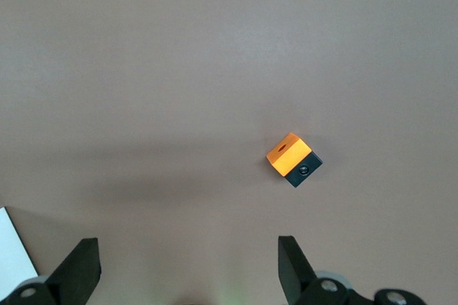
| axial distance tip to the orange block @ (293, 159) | 39.2cm |
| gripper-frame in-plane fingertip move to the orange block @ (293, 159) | right by 17.1cm, then down by 4.1cm |
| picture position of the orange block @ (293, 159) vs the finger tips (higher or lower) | higher |
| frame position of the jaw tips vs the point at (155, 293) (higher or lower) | higher |
